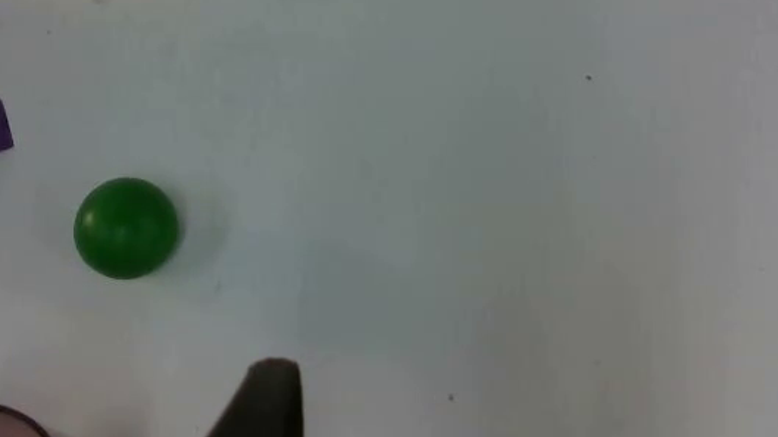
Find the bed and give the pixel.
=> no bed in this image
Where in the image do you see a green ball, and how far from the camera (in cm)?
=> (125, 228), 38 cm
